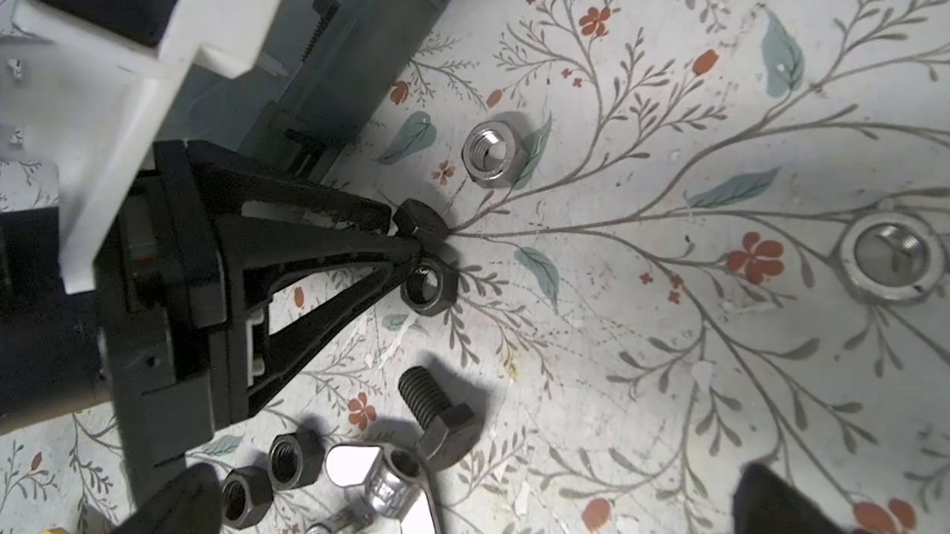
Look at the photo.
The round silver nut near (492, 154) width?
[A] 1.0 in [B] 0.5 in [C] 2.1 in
A
